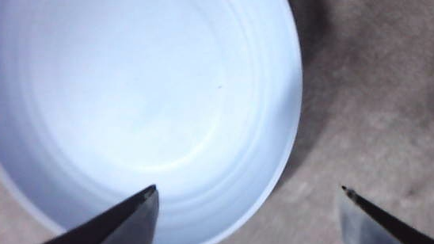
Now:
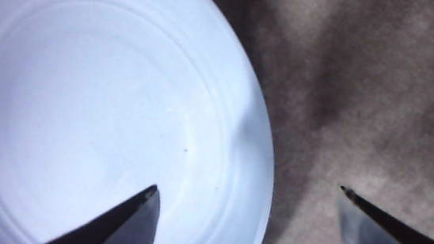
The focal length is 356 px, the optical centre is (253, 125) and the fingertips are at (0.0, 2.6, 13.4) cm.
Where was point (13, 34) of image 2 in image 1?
out of view
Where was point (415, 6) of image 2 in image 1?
out of view
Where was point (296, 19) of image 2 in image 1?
out of view
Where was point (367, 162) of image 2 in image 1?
[380, 99]
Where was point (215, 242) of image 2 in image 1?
[240, 171]
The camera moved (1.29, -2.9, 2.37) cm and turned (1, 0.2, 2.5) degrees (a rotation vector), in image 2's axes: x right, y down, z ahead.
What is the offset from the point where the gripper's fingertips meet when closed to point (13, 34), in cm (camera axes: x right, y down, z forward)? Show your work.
In image 1: out of view, so can't triangulate
Depth by eye ≈ 17.7 cm
Right of the camera = (x - centre x) * depth / focal length = (13 - 253) * 17.7 / 356 = -11.9 cm
Down from the camera = (y - centre y) * depth / focal length = (34 - 125) * 17.7 / 356 = -4.5 cm
From the fingertips = (right, down, depth) - fingertips = (-11.9, -4.5, 17.7) - (0.0, 2.6, 13.4) = (-11.9, -7.1, 4.3) cm
Would closing now pinch that exact spot? no
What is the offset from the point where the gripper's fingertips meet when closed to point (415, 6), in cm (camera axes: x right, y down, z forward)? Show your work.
In image 1: out of view, so can't triangulate
Depth by eye ≈ 13.9 cm
Right of the camera = (x - centre x) * depth / focal length = (415 - 253) * 13.9 / 356 = 6.3 cm
Down from the camera = (y - centre y) * depth / focal length = (6 - 125) * 13.9 / 356 = -4.6 cm
From the fingertips = (right, down, depth) - fingertips = (6.3, -4.6, 13.9) - (0.0, 2.6, 13.4) = (6.3, -7.2, 0.5) cm
Would closing now pinch that exact spot? no
